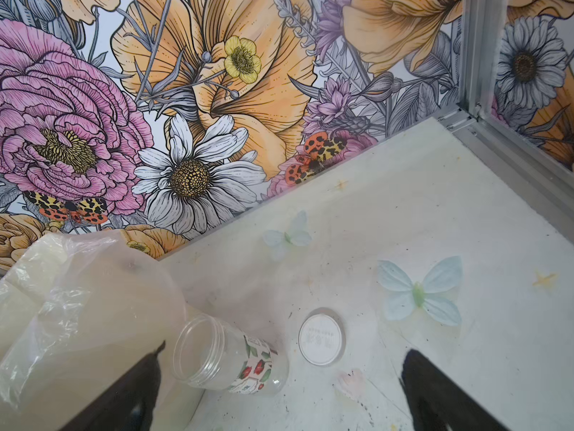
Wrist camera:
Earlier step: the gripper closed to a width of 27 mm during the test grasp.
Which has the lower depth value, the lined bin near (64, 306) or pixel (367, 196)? The lined bin near (64, 306).
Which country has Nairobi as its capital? Kenya
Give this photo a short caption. Open jar and lid before floral backdrop
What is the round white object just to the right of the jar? A lid
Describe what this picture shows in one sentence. An open clear jar lies on its side near a round white lid on a pale surface with butterfly designs, beside a container lined with a plastic bag and in front of a colourful floral backdrop.
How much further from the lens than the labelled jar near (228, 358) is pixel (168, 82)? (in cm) 17.1 centimeters.
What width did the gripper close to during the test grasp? 27 mm
